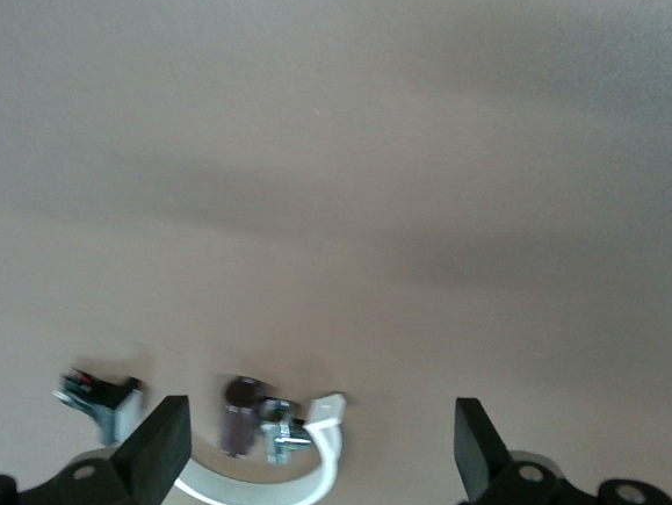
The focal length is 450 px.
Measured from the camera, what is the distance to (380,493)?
1.305 ft

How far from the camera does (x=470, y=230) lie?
0.263m

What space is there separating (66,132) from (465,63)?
9.10 inches

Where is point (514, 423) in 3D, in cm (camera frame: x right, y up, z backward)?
(13.5, -12.9, -33.3)

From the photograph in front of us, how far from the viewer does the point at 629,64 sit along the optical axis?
0.210 metres

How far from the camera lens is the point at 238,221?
28.3 centimetres

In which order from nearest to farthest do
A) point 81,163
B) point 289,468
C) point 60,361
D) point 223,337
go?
point 81,163 < point 223,337 < point 60,361 < point 289,468

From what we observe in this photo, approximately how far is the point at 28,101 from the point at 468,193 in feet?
0.850

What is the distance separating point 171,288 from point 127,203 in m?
0.065

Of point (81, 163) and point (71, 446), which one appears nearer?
point (81, 163)

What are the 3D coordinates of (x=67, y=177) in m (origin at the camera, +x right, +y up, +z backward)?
(-0.168, 0.047, -0.285)

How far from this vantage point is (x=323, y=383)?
0.341m

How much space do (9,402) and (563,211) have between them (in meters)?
0.473

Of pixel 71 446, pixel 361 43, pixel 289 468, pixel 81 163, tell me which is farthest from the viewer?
pixel 71 446

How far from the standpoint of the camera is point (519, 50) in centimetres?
21.4

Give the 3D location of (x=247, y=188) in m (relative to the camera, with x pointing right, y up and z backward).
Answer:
(-0.053, 0.038, -0.271)

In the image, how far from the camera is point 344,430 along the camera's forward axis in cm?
36.3

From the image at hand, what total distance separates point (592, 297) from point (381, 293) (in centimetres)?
13.1

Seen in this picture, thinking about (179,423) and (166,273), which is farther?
(166,273)

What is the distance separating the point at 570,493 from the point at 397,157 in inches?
7.23

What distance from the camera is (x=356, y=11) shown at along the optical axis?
216 millimetres

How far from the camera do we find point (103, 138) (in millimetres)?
269

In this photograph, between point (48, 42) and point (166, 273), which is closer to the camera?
point (48, 42)
